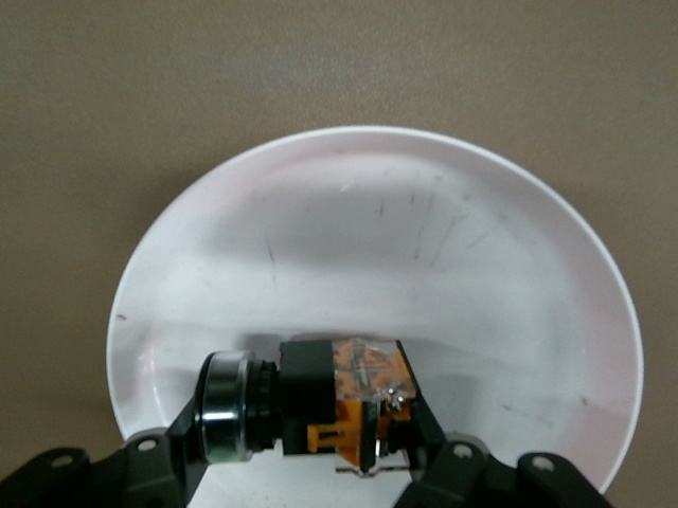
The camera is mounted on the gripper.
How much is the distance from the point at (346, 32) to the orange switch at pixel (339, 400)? I get 11.5 cm.
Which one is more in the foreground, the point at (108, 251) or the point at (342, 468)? Pretty sure it's the point at (342, 468).
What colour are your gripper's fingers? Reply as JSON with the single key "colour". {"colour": "black"}
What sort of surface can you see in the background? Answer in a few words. A plain brownish surface
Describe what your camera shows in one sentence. A black and orange push-button switch with a metallic ring is between two gripper fingers, over a round white dish with scuff marks on a plain brownish surface.
